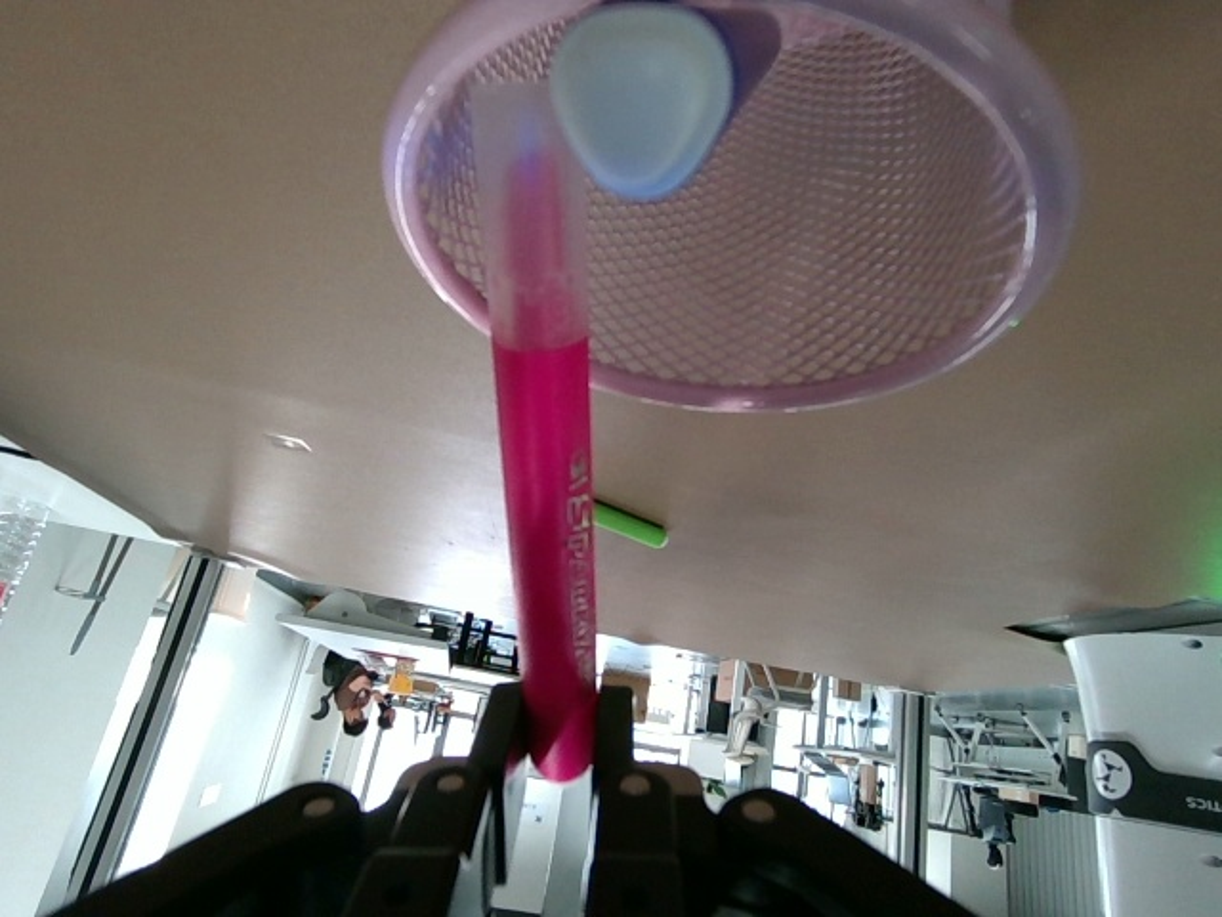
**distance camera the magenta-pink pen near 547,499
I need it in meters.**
It's about 0.111 meters away.

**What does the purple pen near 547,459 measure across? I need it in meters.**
Close to 0.013 meters.

